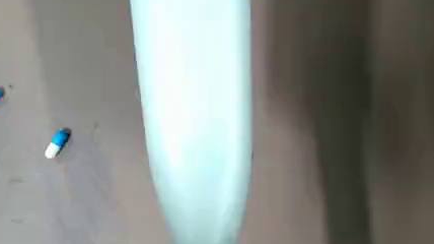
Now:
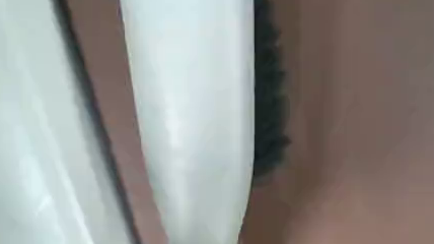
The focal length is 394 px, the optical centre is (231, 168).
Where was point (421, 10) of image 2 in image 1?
[96, 65]
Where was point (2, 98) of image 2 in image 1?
out of view
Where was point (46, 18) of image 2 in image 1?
out of view
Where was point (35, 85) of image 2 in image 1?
out of view
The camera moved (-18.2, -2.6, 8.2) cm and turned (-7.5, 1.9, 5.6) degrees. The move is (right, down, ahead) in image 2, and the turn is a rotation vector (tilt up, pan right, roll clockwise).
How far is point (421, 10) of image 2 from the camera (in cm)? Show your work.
In image 1: (96, 65)
Lens distortion: small
Corrected for the turn = (96, 65) rotated by (7.5, -1.9, -5.6) degrees = (63, 21)
Parallax in x = 63 − 421 = -358 px
Pixels from centre = 63 − 231 = -168 px
Depth = (focal length × move right − pixels from centre × move ahead) / parallax = (394 × (-18.2) − (-168) × 8.2) / (-358) = (-7170.8 − (-1377.6)) / (-358) = -5793.2 / (-358) = 16.2 cm
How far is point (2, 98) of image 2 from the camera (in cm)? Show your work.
In image 1: out of view, so can't triangulate
Depth by eye ≈ 16.7 cm
